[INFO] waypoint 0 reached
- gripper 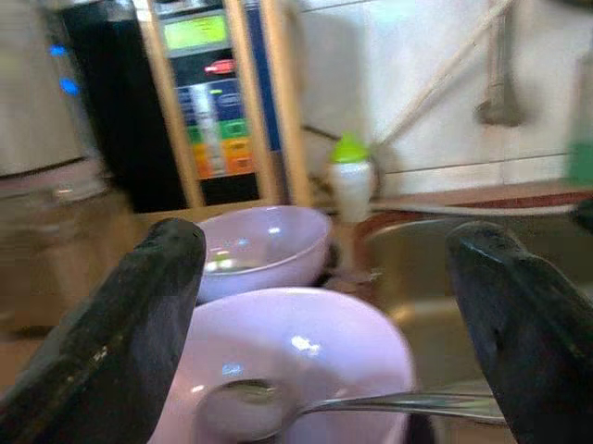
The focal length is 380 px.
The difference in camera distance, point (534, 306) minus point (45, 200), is -24 centimetres.
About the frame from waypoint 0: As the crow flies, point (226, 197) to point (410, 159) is 29 centimetres.
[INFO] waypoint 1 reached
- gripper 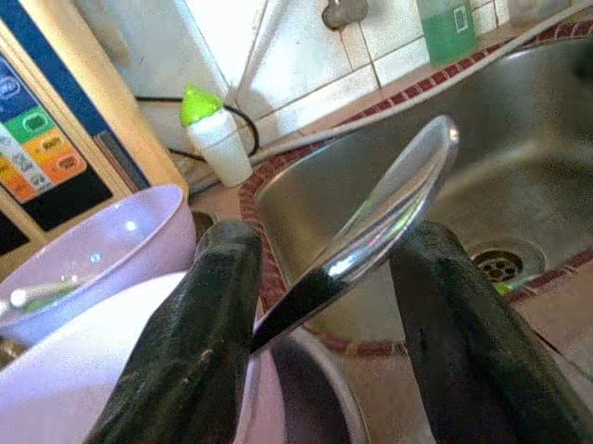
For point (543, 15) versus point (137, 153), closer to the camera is point (137, 153).
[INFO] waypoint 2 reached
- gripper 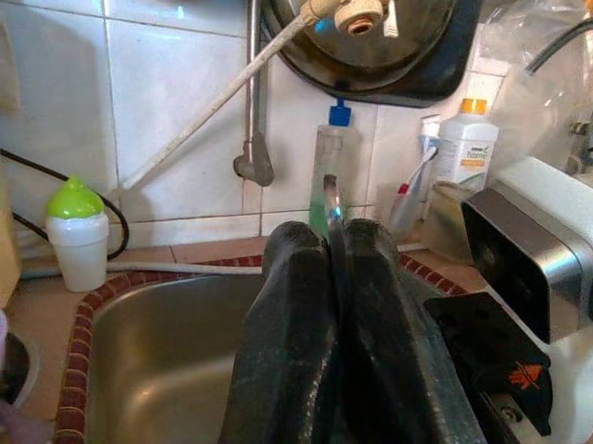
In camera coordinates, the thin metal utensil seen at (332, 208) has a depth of 9 centimetres.
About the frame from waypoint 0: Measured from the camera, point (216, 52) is 37 centimetres away.
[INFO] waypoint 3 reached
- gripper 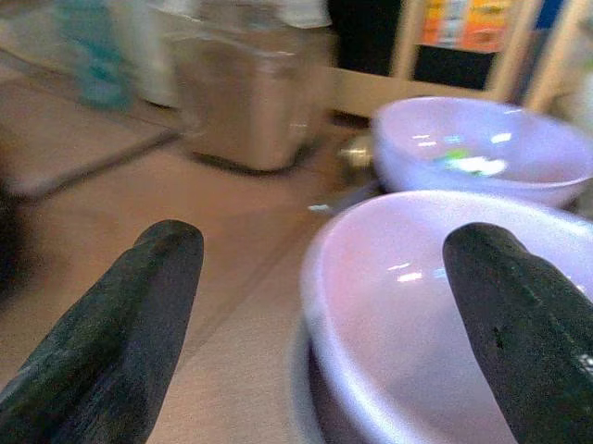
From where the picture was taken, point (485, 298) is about 8 centimetres away.
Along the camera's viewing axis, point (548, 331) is 6 centimetres out.
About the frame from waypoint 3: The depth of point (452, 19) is 31 centimetres.
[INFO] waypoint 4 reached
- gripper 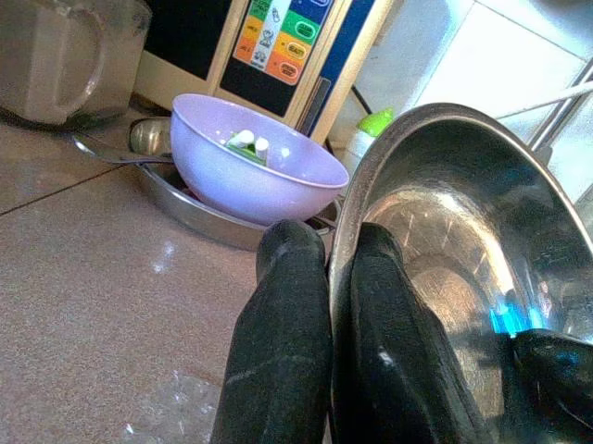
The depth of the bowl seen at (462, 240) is 17 centimetres.
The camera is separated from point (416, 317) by 6 centimetres.
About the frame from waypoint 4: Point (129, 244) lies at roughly 21 centimetres from the camera.
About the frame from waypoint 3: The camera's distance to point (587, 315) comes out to 6 centimetres.
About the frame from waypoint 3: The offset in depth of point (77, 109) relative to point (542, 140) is 16 centimetres.
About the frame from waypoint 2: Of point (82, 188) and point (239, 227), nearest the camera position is point (82, 188).
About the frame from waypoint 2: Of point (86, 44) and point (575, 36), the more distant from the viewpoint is point (575, 36).
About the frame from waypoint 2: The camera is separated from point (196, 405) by 45 centimetres.
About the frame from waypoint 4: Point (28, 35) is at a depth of 24 centimetres.
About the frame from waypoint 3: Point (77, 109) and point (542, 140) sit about 47 centimetres from each other.
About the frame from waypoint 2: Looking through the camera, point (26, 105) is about 40 centimetres away.
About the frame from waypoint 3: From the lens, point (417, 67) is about 34 centimetres away.
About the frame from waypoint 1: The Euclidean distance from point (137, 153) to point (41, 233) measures 11 centimetres.
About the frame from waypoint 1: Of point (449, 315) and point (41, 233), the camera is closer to point (449, 315).
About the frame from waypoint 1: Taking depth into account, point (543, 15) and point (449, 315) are 55 centimetres apart.
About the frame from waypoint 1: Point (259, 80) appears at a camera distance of 49 centimetres.
